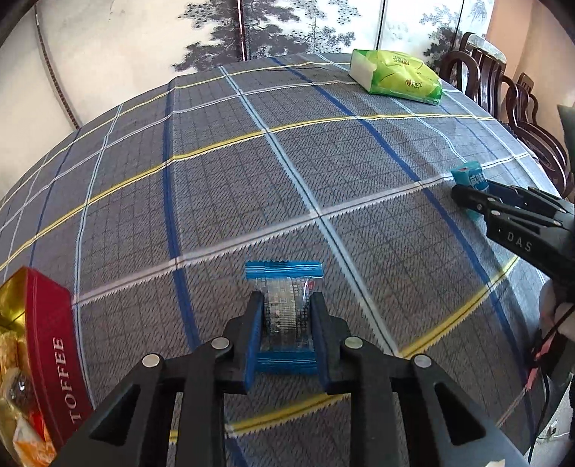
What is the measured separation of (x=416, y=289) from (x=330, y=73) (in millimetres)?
354

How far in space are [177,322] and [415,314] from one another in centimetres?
14.8

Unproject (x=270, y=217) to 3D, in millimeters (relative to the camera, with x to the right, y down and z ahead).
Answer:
(-12, -11, 161)

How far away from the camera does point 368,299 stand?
130 millimetres

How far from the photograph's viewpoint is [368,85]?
0.882 ft

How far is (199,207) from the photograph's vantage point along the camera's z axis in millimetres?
166

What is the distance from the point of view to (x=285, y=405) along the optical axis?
3.87 inches

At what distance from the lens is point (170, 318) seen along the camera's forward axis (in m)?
0.123

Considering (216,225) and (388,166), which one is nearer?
(216,225)

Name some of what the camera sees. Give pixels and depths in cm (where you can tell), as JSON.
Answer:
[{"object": "checked tablecloth", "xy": [221, 181], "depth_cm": 18.0}, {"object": "teal packet", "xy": [471, 177], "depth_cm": 15.3}, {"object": "red toffee tin", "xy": [59, 345]}]

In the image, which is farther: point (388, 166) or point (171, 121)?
point (171, 121)

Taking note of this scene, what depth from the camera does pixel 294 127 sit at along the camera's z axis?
8.61 inches

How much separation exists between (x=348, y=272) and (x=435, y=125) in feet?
0.850

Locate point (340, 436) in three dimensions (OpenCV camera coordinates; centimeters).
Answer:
(2.9, 11.0, 8.7)

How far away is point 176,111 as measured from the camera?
0.825 ft

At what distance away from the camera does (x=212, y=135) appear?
215 mm

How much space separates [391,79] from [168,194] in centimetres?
31.4

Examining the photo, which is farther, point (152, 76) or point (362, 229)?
point (152, 76)
